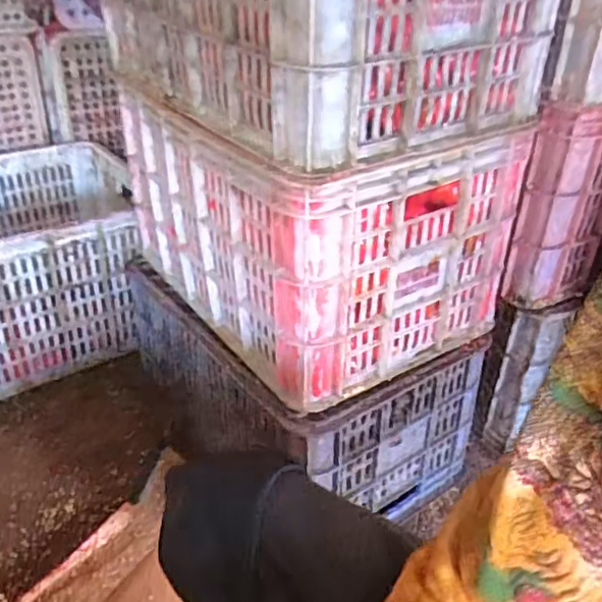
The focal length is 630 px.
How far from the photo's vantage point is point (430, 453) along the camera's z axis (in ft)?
2.829

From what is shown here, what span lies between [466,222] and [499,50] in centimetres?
17.8

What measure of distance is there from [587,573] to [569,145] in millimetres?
594

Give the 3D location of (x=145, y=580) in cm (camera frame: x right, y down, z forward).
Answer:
(-13.5, 24.3, 54.3)

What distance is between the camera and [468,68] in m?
0.616

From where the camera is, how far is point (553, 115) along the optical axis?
0.733 metres

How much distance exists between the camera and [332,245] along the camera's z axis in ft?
1.992

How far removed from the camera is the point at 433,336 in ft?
2.520

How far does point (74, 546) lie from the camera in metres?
0.827

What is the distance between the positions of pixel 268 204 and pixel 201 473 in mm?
249

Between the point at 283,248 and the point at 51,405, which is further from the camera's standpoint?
the point at 51,405

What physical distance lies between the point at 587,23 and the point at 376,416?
50.4 cm

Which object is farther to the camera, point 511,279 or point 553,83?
point 511,279

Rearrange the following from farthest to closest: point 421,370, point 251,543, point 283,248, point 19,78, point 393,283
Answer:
point 19,78 → point 421,370 → point 393,283 → point 283,248 → point 251,543

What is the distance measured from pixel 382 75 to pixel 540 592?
0.418 meters

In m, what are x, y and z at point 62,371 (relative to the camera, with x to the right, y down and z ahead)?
(-0.368, 0.109, 0.973)

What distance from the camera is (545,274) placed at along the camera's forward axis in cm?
83.4

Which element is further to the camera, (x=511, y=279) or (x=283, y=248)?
(x=511, y=279)

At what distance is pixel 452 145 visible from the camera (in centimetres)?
64.0

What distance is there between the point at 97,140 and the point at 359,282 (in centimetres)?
54.8

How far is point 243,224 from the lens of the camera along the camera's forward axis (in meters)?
0.646

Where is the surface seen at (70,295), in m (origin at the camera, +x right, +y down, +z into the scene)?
(-0.330, -0.007, 0.907)

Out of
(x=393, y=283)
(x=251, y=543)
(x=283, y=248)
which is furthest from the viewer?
(x=393, y=283)
